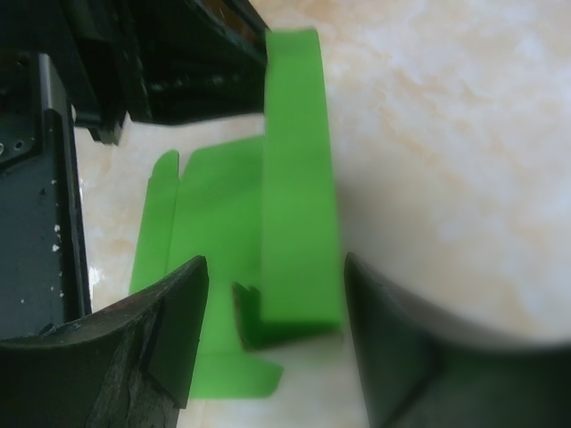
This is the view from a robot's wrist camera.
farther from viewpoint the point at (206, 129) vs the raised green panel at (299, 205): The point at (206, 129).
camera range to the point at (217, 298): 221mm.
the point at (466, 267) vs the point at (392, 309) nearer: The point at (392, 309).
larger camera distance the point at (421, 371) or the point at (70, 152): The point at (70, 152).
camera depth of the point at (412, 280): 209mm.
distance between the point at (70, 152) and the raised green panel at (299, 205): 284mm.
